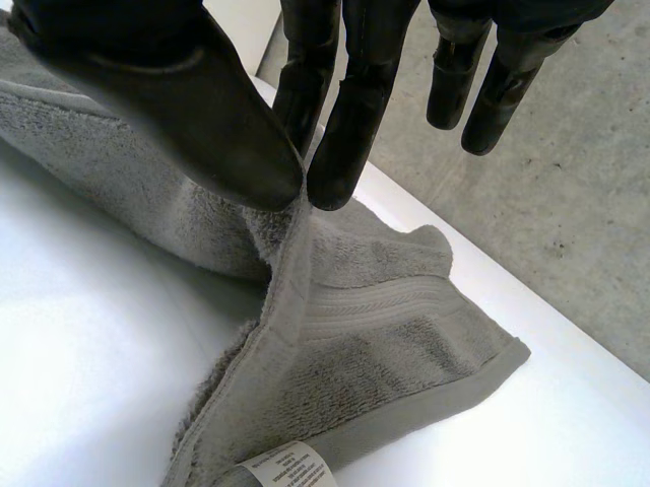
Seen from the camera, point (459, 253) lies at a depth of 59.3 cm.
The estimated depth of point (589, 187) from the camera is 55.5 cm.
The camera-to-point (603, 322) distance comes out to 54.8 cm.
